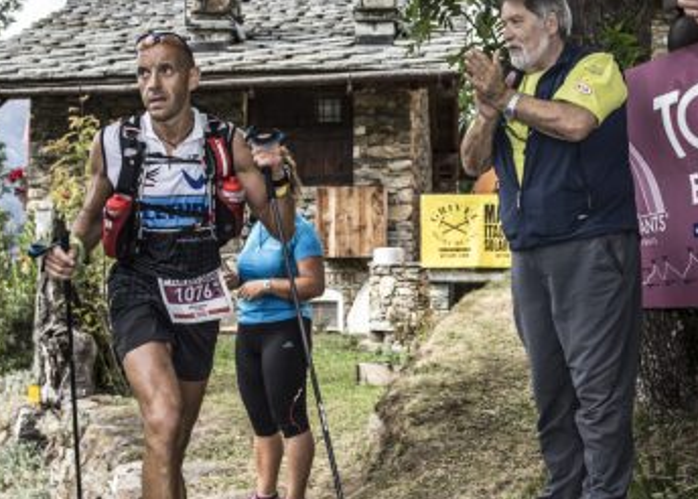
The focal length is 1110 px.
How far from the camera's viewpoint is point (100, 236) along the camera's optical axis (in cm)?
426

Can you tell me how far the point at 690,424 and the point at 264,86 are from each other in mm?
13666

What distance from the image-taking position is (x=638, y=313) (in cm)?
400

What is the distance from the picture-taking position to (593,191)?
3905 millimetres

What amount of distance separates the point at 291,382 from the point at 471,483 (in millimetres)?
1131

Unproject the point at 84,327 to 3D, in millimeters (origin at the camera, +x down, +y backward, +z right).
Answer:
(688, -10056, -2355)

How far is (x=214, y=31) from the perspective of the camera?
19845 millimetres

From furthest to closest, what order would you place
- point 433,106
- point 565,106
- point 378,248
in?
1. point 433,106
2. point 378,248
3. point 565,106

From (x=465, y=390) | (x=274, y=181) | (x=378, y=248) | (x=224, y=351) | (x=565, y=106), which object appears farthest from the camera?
(x=378, y=248)

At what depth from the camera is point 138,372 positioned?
3948mm

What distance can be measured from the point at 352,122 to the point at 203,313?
14.7 metres

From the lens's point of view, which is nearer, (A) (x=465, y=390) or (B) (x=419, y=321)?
(A) (x=465, y=390)

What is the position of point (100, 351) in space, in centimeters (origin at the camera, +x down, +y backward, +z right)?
(92, -1022, -224)

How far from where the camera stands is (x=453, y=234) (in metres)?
15.1

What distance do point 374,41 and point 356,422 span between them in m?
10.9

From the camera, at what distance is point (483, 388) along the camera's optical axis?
277 inches

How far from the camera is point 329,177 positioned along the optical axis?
60.9ft

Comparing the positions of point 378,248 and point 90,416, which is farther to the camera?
point 378,248

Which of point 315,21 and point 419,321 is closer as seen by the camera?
point 419,321

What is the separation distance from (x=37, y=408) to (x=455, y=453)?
17.6ft

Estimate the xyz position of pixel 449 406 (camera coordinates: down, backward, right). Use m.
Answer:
(0.95, -6.83, 0.61)

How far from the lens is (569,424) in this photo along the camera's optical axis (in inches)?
166

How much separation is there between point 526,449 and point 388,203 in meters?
12.3
